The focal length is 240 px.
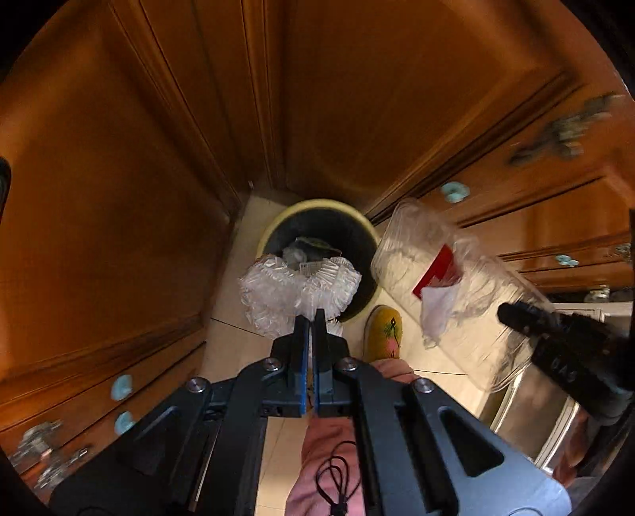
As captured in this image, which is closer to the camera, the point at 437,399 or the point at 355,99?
the point at 437,399

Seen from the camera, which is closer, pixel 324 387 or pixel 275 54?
pixel 324 387

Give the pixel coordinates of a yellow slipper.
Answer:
[384,330]

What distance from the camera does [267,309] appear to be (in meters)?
0.145

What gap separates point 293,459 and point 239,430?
771 mm

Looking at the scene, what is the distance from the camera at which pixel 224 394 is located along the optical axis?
69mm

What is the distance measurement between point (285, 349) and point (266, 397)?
0.033 metres

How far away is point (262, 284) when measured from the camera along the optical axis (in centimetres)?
14.7

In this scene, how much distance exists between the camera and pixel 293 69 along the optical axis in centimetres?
17.7

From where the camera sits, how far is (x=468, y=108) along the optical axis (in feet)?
0.477

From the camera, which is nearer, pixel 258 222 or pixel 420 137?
pixel 420 137

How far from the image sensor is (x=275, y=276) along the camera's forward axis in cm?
14.7

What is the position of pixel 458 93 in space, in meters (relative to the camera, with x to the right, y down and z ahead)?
(0.115, -0.123, 0.137)

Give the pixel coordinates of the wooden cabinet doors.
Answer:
(119, 159)

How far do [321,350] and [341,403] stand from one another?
0.098 feet

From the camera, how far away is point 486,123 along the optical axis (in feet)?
0.490

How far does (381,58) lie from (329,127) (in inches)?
4.90

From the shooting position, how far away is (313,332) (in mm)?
112

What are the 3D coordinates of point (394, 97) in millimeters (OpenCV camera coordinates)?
(72, -133, 175)
